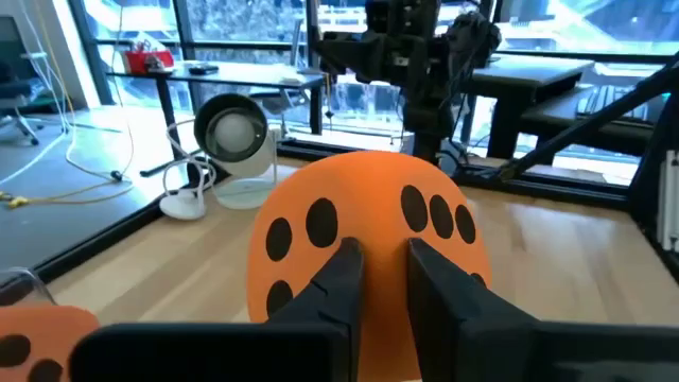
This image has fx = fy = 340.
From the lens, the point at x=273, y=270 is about 13 cm away.
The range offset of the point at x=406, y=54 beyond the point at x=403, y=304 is 37 cm.
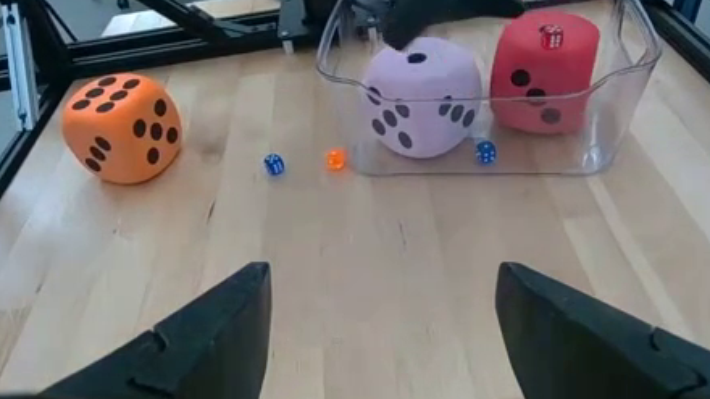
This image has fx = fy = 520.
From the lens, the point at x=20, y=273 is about 44 cm away.
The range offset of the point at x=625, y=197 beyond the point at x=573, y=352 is 34 cm.
